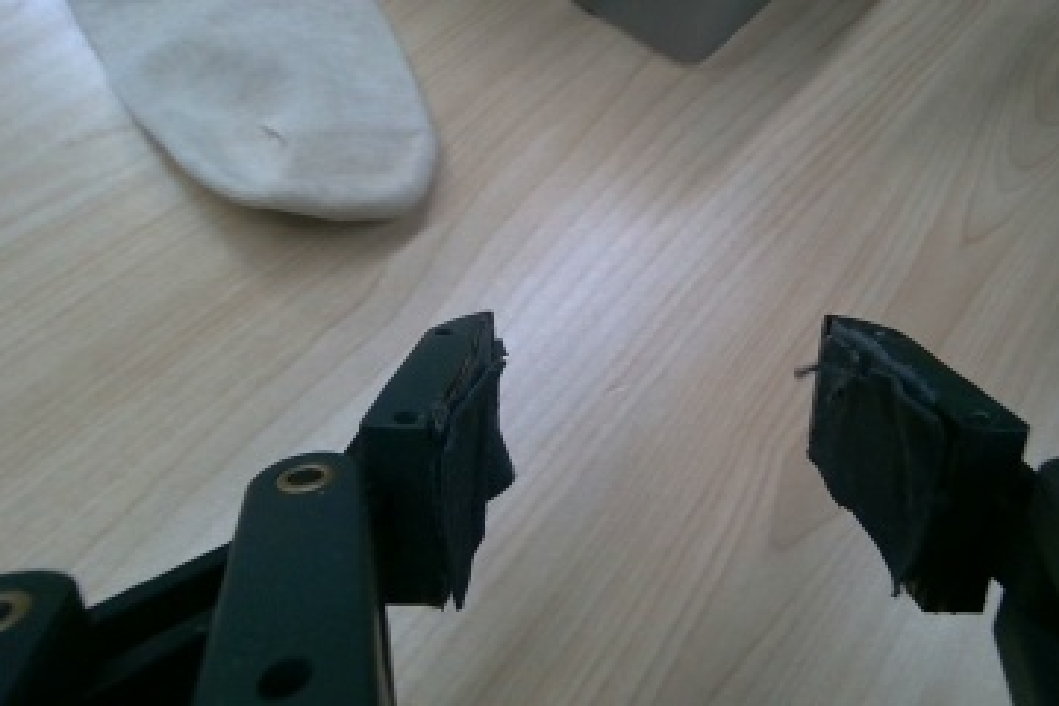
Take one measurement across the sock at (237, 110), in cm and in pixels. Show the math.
Physical size: about 8.8 cm
Edges: (130, 110), (425, 110)
Size in the image = 425 - 130 = 295 px
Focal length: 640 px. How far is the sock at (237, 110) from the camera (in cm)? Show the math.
Depth = focal length * physical size / size in the image = 640 * 8.8 / 295 = 19.1 cm
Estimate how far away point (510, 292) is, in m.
0.18
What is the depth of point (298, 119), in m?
0.19
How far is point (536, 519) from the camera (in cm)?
15.8
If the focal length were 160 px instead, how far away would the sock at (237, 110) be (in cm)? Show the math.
Depth = focal length * physical size / size in the image = 160 * 8.8 / 295 = 4.8 cm
